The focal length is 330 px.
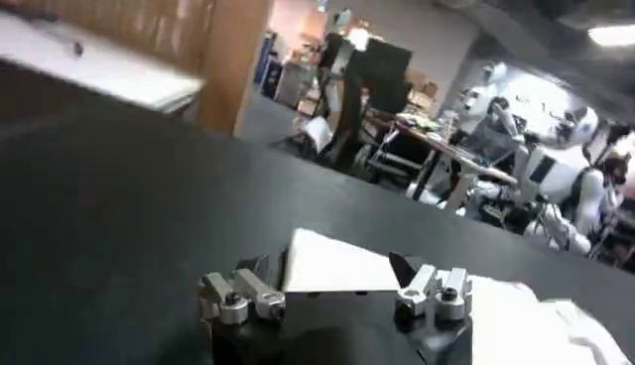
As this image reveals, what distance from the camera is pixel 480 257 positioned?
1.526ft

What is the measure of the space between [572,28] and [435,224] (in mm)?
6804

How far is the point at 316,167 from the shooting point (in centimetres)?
57.5

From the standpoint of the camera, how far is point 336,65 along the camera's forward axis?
10.469 ft

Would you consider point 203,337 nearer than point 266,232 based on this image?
Yes

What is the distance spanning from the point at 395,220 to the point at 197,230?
0.291 m

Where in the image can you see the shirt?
[342,269]

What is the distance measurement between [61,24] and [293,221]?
1.169 meters

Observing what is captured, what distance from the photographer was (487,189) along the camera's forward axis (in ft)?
6.757

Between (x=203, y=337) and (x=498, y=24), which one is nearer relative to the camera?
(x=203, y=337)

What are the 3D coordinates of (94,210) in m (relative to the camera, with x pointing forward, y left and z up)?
(0.265, 0.180, -0.023)

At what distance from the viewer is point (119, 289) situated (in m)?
0.206

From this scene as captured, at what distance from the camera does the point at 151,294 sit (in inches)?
8.32

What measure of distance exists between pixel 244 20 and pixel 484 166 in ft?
4.439

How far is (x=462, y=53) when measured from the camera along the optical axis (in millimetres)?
5845

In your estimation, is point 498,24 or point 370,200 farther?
point 498,24

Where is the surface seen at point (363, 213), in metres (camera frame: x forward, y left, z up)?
(0.459, -0.068, -0.043)

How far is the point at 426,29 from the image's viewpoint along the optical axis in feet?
18.951
